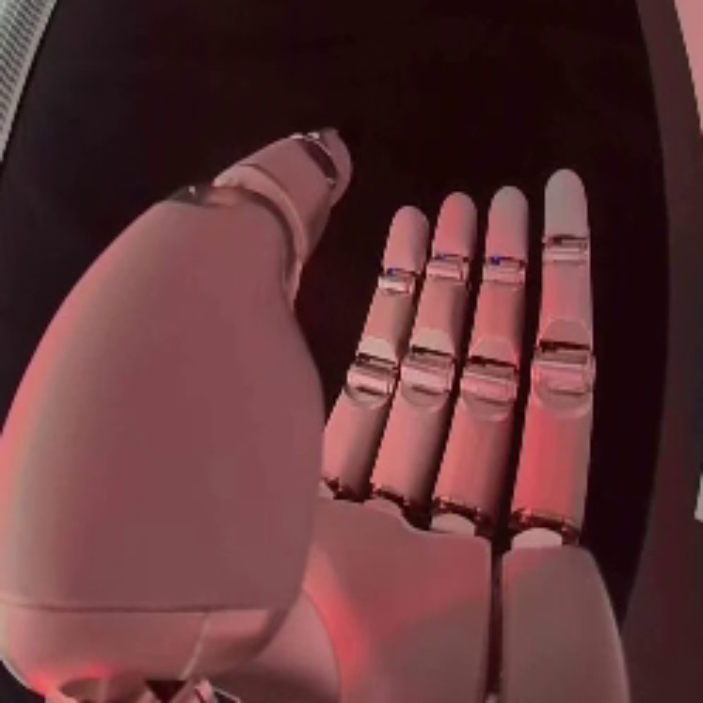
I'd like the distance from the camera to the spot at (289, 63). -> Approx. 68 cm.
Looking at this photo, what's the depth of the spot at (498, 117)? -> Approx. 61 cm.
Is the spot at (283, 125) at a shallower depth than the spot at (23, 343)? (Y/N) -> Y.
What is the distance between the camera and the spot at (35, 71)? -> Approx. 84 cm.
